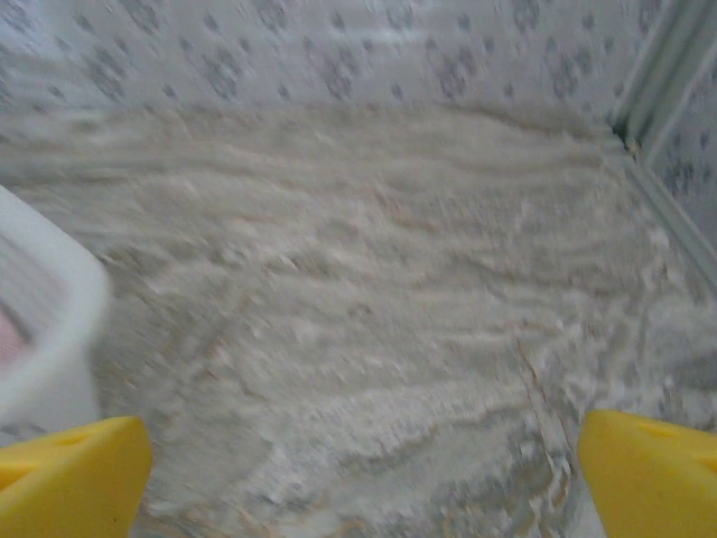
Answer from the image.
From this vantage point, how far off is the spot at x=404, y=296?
284 mm
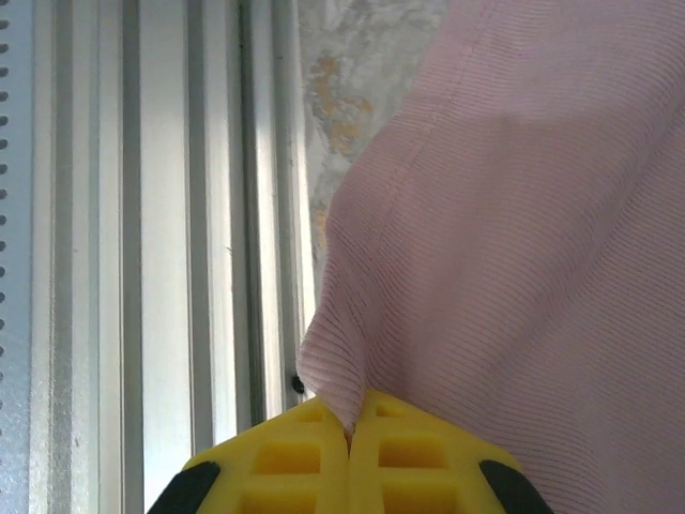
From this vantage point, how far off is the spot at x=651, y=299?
114 mm
